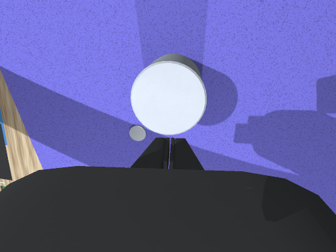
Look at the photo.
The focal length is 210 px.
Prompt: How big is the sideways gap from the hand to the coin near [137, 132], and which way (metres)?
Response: 0.046m left, more or less.

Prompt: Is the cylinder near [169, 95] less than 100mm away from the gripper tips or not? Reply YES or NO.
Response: YES

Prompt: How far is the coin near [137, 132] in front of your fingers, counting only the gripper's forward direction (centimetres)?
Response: 14.5cm ahead.

